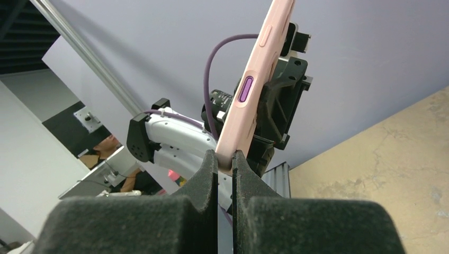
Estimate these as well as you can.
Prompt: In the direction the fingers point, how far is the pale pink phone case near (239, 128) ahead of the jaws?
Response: 0.7 centimeters

